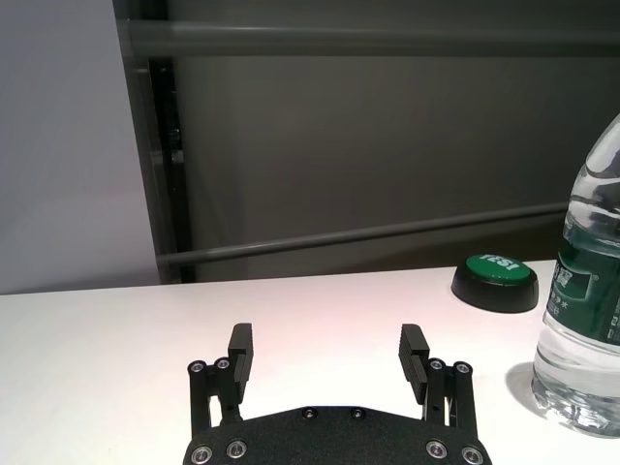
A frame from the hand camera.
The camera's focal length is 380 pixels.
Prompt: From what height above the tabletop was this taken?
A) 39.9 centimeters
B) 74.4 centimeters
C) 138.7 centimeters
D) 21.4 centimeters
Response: D) 21.4 centimeters

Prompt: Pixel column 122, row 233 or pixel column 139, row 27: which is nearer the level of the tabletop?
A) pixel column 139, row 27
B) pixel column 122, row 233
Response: B) pixel column 122, row 233

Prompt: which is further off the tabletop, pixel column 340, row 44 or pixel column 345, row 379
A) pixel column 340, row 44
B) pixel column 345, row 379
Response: A) pixel column 340, row 44

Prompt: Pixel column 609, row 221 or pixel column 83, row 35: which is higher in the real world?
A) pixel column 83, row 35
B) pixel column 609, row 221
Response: A) pixel column 83, row 35

